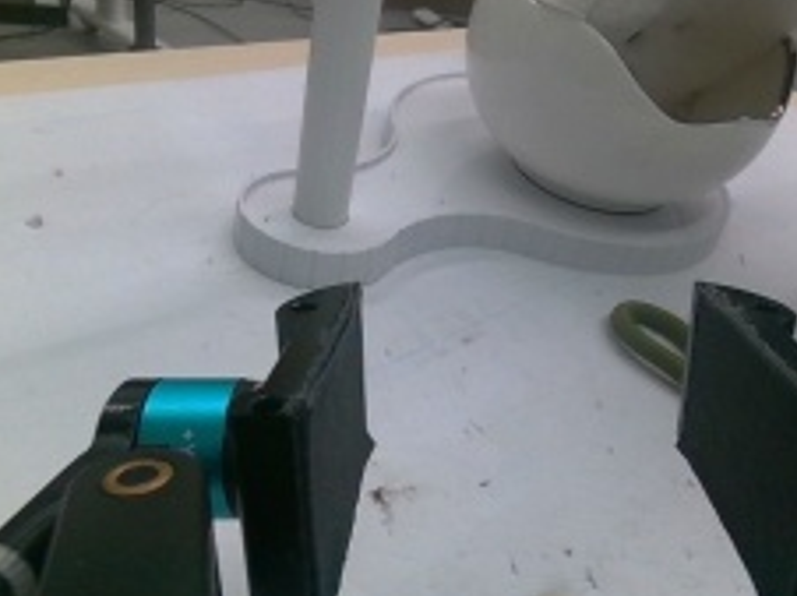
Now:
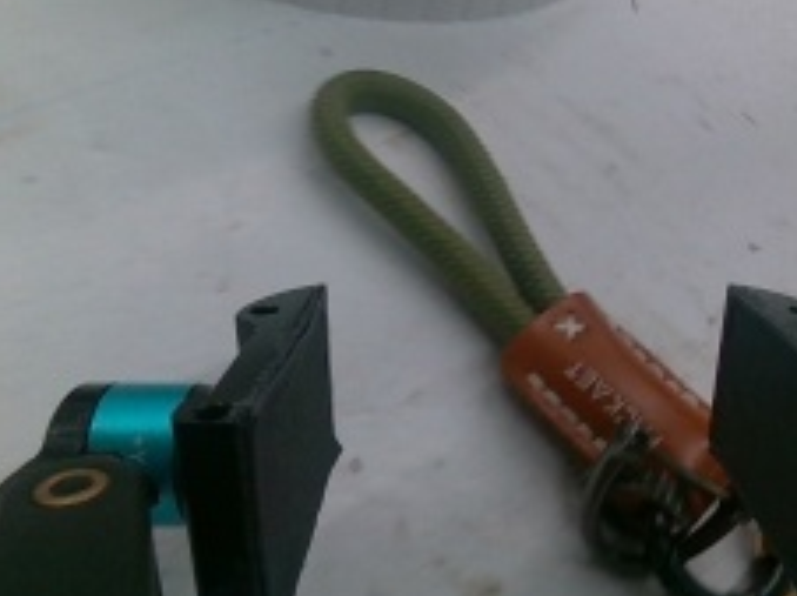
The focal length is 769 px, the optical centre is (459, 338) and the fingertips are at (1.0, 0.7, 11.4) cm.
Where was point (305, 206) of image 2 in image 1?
[624, 369]
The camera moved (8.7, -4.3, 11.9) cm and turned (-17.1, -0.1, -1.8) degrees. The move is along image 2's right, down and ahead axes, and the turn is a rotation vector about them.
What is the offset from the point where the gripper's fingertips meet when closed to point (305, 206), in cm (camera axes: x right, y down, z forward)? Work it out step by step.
Same point in image 1: (624, 369)
Lens distortion: small
Corrected for the turn = (624, 369) rotated by (17.1, 0.1, 1.8) degrees = (633, 140)
Parallax in x = 633 - 305 = 328 px
Pixels from centre = 633 - 459 = 174 px
Depth = (focal length · move right - pixels from centre · move ahead) / parallax = (769 · 8.7 - 174 · 11.9) / 328 = (6690.3 - 2070.6) / 328 = 4619.7 / 328 = 14.1 cm
Right of the camera = (x - centre x) · depth / focal length = (305 - 459) · 14.1 / 769 = -2.8 cm
Down from the camera = (y - centre y) · depth / focal length = (206 - 338) · 14.1 / 769 = -2.4 cm
Offset = (right, down, depth) - fingertips = (-2.8, -2.4, 14.1) - (1.0, 0.7, 11.4) = (-3.8, -3.1, 2.7) cm
Between the fingers? no
